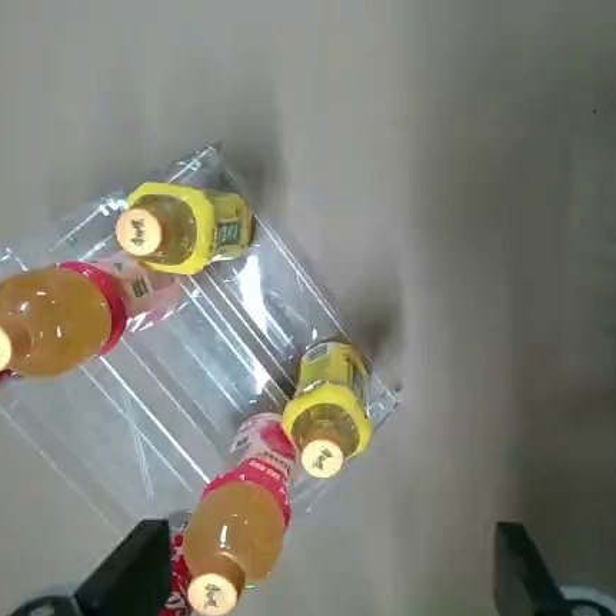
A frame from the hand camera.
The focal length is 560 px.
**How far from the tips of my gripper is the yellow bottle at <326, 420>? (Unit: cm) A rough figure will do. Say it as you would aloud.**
twenty-five centimetres

